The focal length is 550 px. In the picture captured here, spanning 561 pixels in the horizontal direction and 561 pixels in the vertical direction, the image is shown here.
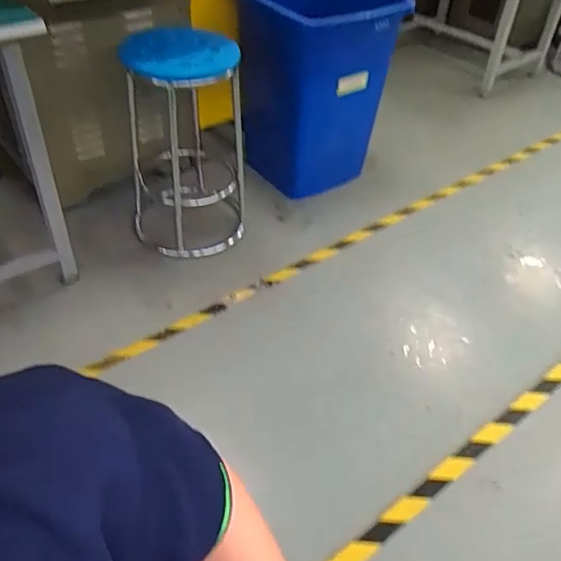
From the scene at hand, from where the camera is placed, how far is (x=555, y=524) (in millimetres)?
1216

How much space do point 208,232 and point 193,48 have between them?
0.574 meters

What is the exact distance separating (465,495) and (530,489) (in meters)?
0.162

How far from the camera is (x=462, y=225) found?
81.12 inches

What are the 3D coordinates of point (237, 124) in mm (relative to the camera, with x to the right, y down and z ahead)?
(-169, -622, 2175)

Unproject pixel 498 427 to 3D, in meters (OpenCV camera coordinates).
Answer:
(0.553, 0.372, 1.387)

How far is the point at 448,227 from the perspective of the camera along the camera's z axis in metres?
1.994

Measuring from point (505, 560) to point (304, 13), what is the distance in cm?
154.7

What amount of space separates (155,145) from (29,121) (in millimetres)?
569

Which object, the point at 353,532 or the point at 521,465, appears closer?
the point at 353,532

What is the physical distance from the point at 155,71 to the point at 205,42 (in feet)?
0.847

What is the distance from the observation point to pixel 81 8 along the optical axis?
4.521 feet

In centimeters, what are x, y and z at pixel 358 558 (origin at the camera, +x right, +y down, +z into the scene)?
(16.1, 57.6, 113.5)

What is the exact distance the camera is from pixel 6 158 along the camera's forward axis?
6.344ft

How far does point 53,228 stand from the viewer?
4.935ft

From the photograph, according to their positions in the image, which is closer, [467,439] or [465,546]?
[465,546]

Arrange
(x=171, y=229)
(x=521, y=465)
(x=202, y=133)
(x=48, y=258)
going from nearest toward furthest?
(x=521, y=465) < (x=48, y=258) < (x=171, y=229) < (x=202, y=133)

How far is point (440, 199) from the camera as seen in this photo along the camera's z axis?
2.154m

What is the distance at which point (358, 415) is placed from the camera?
1363 millimetres

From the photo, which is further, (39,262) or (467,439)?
(39,262)

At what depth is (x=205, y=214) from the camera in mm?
1852

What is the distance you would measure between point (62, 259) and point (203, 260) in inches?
18.34

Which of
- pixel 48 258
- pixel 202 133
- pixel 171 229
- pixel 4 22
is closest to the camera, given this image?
pixel 4 22
